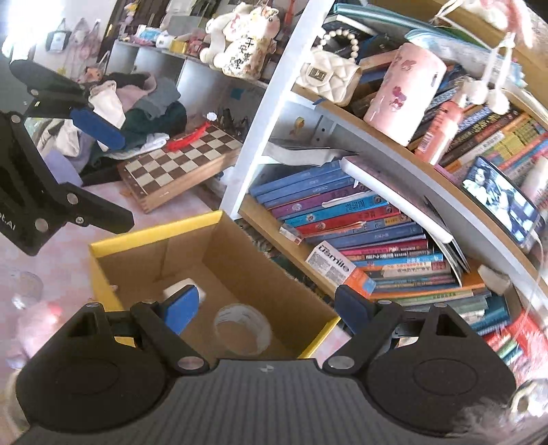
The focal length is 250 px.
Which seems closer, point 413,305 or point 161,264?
point 161,264

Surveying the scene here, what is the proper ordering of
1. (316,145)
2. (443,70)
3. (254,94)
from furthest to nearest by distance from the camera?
(254,94)
(316,145)
(443,70)

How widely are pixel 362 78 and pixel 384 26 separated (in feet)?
0.38

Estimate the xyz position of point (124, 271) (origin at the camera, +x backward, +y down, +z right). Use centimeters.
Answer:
(-29.8, 5.7, -18.5)

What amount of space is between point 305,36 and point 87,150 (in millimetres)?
515

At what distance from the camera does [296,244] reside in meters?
0.54

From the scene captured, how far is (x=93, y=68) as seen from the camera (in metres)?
1.46

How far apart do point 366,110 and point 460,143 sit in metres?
0.19

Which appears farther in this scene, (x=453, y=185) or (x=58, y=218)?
(x=453, y=185)

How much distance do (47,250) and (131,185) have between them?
220 mm

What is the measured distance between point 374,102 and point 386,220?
21.9 centimetres

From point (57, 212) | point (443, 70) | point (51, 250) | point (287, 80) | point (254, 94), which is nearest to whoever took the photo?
point (57, 212)

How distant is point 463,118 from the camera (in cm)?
30.0

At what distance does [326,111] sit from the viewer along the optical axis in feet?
1.65

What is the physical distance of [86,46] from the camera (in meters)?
1.41

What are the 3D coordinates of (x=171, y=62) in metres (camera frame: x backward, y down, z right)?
(-0.899, -0.728, -0.408)

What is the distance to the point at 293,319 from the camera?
34.5 cm

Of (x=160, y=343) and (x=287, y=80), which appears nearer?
(x=160, y=343)

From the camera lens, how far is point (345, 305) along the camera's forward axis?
4.68 inches

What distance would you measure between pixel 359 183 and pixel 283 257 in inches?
9.74

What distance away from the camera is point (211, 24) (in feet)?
1.29

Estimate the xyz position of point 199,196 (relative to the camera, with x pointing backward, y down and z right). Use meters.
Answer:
(-0.624, -0.079, -0.162)

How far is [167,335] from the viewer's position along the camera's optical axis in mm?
67
